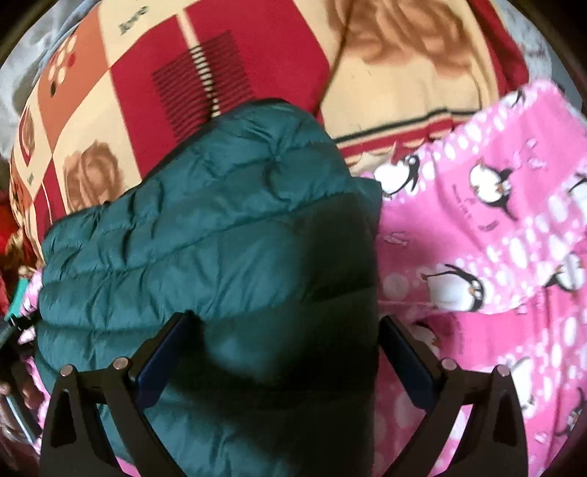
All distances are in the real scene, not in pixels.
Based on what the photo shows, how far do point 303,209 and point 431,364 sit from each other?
0.300 ft

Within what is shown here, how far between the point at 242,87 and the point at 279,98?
0.281 feet

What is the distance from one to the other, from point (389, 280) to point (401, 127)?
0.497 feet

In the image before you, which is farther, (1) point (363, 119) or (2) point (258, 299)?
(1) point (363, 119)

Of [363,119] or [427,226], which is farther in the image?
[363,119]

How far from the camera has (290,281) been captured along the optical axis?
95 millimetres

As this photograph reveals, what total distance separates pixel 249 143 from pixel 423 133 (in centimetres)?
17.2

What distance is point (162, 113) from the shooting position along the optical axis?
0.198 meters

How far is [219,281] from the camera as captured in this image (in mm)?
103

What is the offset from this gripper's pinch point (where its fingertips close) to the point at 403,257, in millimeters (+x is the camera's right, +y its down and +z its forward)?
(90, -32, 24)

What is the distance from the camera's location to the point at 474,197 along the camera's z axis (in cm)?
13.1

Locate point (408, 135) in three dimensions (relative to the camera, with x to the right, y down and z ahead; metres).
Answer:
(0.122, -0.113, 0.176)

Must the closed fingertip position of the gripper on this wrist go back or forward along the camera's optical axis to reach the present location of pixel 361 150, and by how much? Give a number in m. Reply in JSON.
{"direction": "forward", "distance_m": 0.063}

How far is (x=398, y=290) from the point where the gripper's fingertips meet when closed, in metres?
0.078

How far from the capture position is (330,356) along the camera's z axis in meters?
0.084

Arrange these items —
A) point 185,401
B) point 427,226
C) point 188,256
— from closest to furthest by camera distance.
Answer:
point 185,401 → point 188,256 → point 427,226

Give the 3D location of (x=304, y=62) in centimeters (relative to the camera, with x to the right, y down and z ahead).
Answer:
(2.0, -18.5, 16.3)

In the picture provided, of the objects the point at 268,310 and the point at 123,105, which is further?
the point at 123,105

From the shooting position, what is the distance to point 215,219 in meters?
0.118

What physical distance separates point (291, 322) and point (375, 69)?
0.241 metres

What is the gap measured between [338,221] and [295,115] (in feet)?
0.261

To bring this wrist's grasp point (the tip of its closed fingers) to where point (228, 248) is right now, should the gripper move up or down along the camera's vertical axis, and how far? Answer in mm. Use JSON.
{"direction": "up", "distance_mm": 38}

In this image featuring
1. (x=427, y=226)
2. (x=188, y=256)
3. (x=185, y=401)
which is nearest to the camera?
(x=185, y=401)

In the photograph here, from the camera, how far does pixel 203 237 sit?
118mm

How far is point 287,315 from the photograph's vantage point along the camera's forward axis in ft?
0.302

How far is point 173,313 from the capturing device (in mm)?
100

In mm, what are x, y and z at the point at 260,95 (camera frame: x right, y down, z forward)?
(-23, -155, 185)
